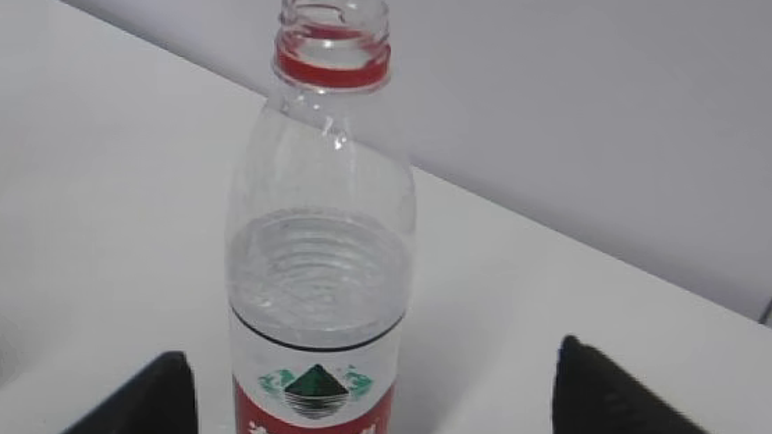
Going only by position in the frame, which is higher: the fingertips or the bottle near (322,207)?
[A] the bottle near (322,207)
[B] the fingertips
A
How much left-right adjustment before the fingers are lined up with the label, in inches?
left by 0.8 inches
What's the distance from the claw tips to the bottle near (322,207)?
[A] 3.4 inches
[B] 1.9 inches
A
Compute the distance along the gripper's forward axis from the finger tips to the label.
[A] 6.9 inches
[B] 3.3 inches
B
